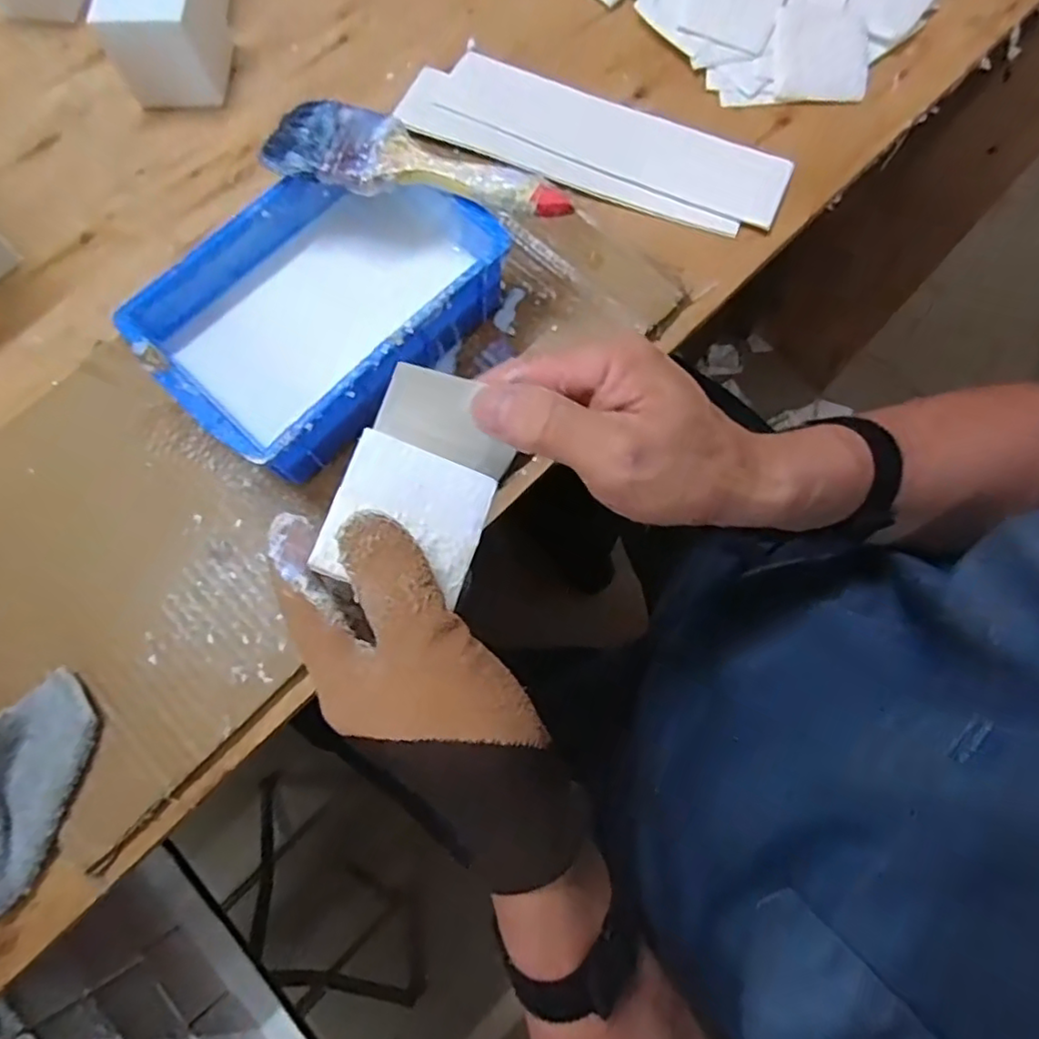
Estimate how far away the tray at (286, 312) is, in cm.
40.6
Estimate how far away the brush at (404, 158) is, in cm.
38.2
